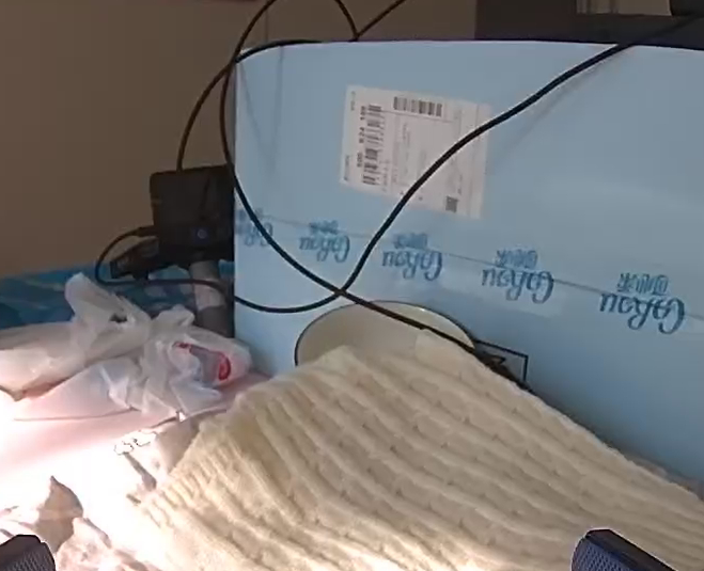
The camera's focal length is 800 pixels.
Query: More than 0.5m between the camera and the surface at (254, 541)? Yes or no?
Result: No
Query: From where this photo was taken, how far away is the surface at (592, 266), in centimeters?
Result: About 43.8cm
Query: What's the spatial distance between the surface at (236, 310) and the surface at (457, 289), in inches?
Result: About 9.3in
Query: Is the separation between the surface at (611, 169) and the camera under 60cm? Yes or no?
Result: Yes
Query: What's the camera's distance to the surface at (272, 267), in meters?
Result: About 0.639m
